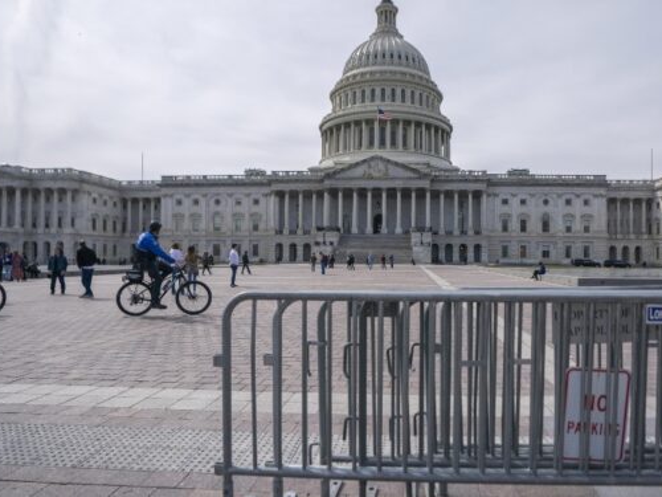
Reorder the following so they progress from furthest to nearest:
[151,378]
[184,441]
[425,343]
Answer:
[151,378]
[184,441]
[425,343]

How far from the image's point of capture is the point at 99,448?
4.71 meters

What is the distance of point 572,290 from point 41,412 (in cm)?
549

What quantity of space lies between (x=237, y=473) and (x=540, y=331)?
7.27 feet

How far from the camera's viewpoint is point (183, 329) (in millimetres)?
11056

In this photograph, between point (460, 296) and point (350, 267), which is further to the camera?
point (350, 267)

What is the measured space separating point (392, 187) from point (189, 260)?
60.8 m

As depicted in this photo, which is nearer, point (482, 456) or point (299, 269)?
point (482, 456)

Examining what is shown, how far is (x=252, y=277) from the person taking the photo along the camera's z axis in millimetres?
33723

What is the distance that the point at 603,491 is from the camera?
3.57m

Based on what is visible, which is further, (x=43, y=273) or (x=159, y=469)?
(x=43, y=273)

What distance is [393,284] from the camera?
25127 mm

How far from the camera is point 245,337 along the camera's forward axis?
9.94 meters

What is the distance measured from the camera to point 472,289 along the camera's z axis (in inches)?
152

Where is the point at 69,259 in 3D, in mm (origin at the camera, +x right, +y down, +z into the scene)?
(-39793, 1650, 83983)

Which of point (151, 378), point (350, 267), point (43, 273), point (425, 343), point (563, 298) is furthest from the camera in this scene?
point (350, 267)

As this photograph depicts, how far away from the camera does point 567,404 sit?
3347 mm

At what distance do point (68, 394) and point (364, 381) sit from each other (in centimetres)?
435

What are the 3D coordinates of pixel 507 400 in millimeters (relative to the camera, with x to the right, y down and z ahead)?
(1179, 1016, 3265)

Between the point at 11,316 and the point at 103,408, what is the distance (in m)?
9.43

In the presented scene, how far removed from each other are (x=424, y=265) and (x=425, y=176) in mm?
20968

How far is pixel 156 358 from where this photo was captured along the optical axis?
326 inches

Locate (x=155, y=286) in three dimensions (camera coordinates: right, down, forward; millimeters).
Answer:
(-4360, 973, 13484)
